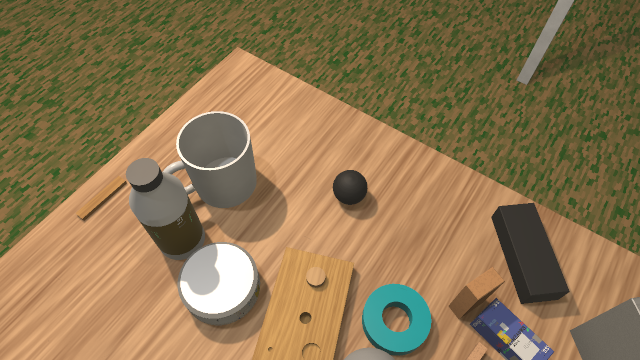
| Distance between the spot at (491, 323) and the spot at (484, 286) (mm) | 49 |
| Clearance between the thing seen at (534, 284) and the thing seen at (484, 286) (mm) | 41 |
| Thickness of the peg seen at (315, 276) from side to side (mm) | 21 |
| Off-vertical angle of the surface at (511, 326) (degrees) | 90 |
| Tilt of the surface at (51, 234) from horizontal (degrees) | 0 |
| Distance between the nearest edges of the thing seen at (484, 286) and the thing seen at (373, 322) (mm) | 27 |
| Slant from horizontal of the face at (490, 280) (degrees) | 0 |
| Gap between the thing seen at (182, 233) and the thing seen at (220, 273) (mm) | 12 |
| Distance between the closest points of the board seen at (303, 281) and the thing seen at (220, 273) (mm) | 16 |
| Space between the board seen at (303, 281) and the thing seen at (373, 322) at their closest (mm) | 20 |
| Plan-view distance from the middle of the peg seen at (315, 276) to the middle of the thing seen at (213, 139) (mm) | 177 |
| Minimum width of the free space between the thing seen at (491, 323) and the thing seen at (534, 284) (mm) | 30 |
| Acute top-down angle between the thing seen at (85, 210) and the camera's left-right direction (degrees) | 53 |
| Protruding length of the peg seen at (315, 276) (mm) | 8 |
